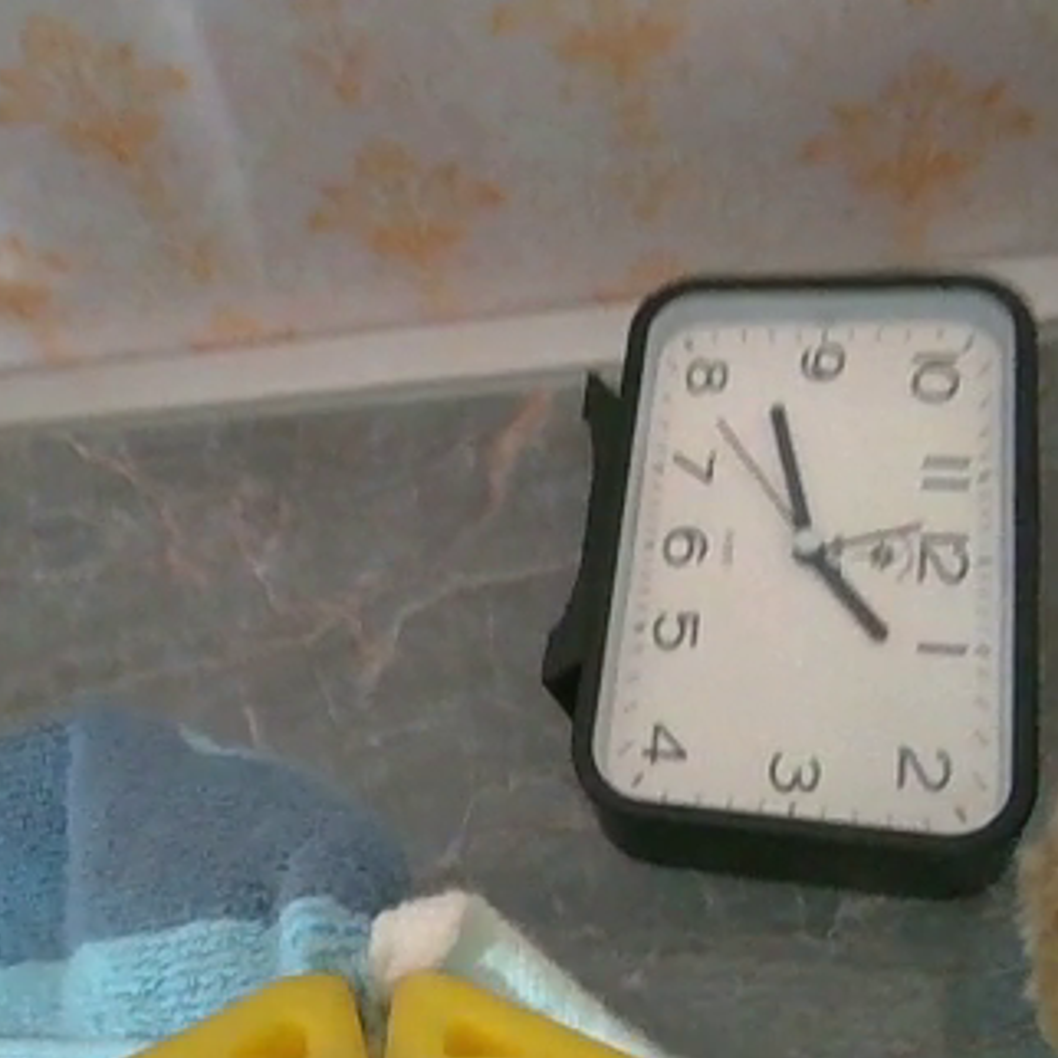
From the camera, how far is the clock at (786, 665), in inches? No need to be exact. Maybe 12 inches.
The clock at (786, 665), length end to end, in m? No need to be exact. close to 0.15 metres
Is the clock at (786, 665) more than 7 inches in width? no
